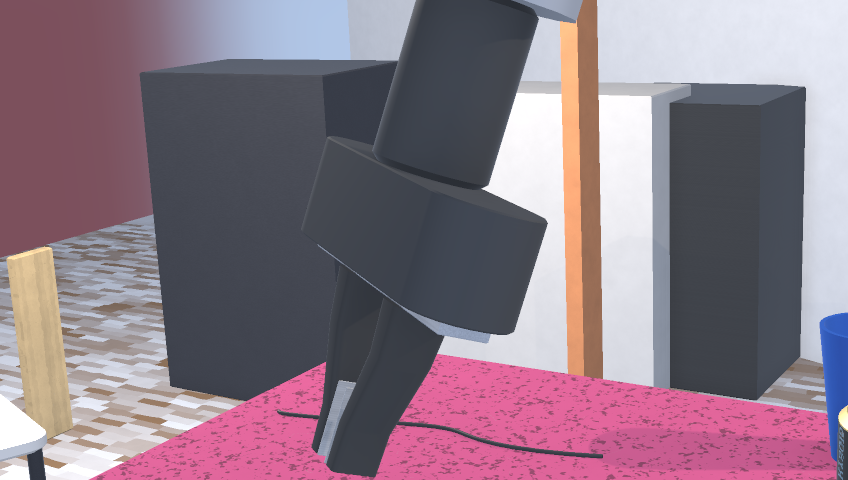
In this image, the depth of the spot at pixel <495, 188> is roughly 368.4 centimetres.
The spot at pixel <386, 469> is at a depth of 88.1 centimetres.
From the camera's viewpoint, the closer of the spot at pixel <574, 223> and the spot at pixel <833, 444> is the spot at pixel <833, 444>.
